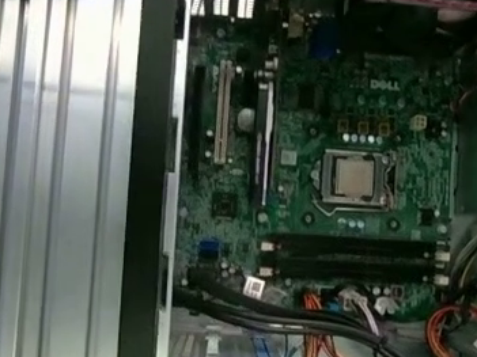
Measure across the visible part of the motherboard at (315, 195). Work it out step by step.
True size ≈ 20.2 cm
Edges: (307, 285), (328, 51)
Size in the image = sqrt((328 - 307)^2 + (285 - 51)^2) = 235 px
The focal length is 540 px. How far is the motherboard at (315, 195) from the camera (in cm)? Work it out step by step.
Depth = focal length * true size / size in the image = 540 * 20.2 / 235 = 46.4 cm
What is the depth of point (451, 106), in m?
0.476
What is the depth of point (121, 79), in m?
0.465
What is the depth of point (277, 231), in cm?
45.5
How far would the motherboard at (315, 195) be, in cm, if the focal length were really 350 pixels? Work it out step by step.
Depth = focal length * true size / size in the image = 350 * 20.2 / 235 = 30.1 cm
